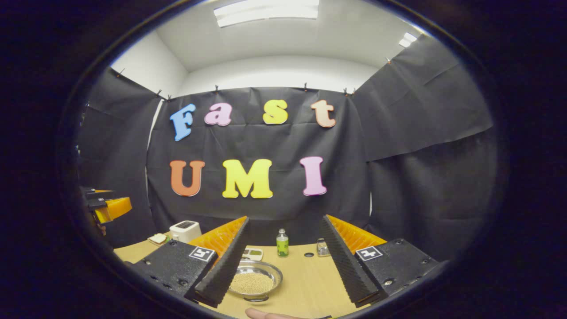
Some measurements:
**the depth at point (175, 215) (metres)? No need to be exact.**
0.78 m

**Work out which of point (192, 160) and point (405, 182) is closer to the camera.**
point (405, 182)

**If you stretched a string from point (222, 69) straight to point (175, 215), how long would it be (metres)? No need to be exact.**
1.82 m

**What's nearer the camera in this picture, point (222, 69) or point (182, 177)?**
point (182, 177)

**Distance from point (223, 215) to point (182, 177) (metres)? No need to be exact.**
0.44 m

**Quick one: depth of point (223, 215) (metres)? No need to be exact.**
0.89 m

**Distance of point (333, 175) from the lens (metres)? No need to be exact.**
0.97 m

